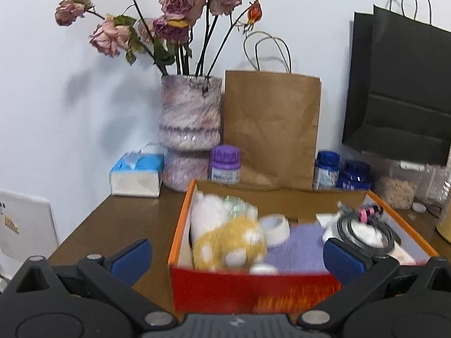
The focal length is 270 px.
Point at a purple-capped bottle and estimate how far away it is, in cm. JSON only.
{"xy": [225, 160], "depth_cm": 51.6}
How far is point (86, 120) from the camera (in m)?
0.62
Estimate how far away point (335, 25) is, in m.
0.52
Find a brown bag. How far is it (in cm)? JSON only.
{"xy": [271, 110], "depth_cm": 53.1}
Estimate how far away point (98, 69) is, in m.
0.58
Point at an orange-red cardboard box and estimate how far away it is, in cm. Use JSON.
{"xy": [222, 292], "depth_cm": 24.2}
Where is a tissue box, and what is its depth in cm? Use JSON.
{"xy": [137, 175], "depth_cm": 49.6}
